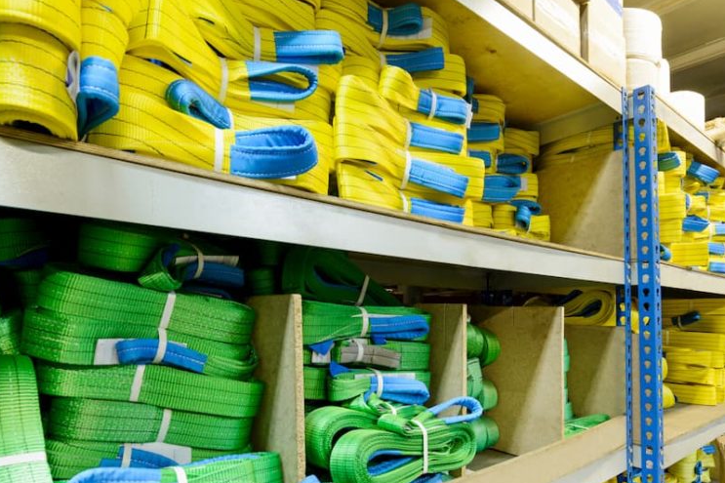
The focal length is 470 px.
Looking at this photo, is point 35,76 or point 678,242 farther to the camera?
point 678,242

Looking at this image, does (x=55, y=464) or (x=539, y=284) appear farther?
(x=539, y=284)

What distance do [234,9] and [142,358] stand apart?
1.66ft

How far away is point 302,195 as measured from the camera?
0.60m

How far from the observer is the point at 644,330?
1299 mm

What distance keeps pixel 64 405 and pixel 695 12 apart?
9.43 feet

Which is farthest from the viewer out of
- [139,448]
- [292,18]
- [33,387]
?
[292,18]

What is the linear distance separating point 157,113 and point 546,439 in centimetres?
108

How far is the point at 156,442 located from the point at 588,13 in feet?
4.44

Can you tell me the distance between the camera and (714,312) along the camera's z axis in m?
2.12

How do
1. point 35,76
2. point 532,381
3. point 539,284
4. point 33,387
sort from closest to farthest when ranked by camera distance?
point 35,76 → point 33,387 → point 532,381 → point 539,284

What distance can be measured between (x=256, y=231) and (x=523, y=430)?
93 centimetres

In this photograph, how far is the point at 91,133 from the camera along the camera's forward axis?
489mm

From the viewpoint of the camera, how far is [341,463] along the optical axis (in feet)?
2.15

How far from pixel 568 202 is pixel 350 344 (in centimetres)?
95

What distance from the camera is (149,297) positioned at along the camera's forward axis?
0.56 meters

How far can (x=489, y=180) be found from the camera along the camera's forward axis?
1.22 meters

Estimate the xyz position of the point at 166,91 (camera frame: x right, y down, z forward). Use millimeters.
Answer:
(-242, -185, 554)

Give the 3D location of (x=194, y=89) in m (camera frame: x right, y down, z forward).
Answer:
(-0.21, -0.19, 0.56)

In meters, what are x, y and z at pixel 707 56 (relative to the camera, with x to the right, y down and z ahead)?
(1.85, -1.00, 2.73)

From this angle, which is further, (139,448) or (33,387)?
(139,448)

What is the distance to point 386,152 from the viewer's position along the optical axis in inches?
32.6

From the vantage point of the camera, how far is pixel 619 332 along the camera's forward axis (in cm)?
135
